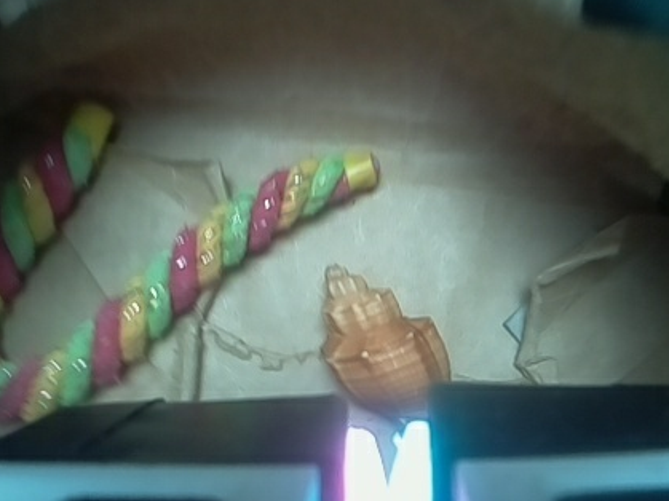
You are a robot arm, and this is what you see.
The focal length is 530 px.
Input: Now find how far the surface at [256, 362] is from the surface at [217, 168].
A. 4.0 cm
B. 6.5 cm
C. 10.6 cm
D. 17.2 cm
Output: B. 6.5 cm
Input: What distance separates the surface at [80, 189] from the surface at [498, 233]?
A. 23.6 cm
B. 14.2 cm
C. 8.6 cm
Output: B. 14.2 cm
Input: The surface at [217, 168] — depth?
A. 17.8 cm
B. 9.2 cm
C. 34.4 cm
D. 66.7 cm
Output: A. 17.8 cm
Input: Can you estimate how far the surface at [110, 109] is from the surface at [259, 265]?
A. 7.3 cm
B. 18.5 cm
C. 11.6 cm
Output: A. 7.3 cm
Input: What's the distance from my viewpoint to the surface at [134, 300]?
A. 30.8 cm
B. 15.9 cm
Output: B. 15.9 cm
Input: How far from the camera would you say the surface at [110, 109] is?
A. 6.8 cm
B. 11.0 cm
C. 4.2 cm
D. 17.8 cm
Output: D. 17.8 cm
